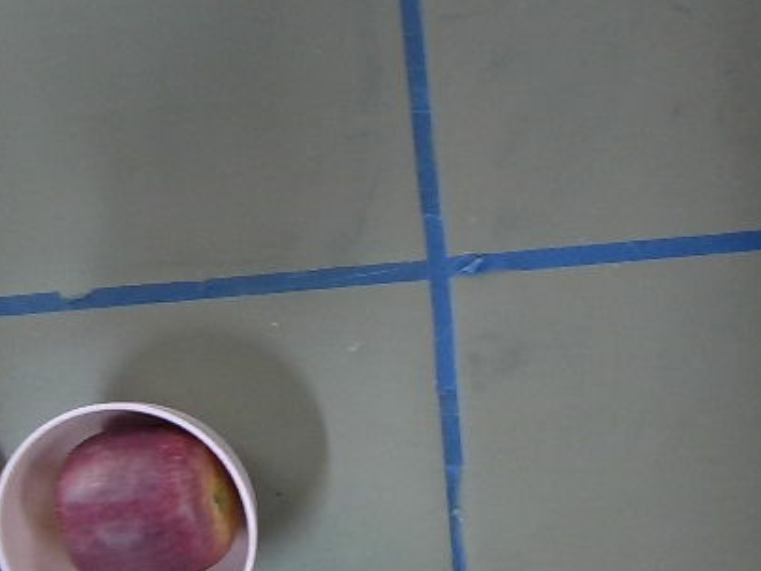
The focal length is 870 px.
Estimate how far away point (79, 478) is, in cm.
38.9
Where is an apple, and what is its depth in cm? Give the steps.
Pixel: (147, 496)
Edges: (59, 523), (234, 488)
Apparent size = √((234 − 59)² + (523 − 488)²) = 178 px
True size ≈ 7.7 cm
Depth = focal length × true size ÷ apparent size = 870 × 7.7 ÷ 178 = 37.6 cm
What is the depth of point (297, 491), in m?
0.449
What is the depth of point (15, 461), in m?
0.390
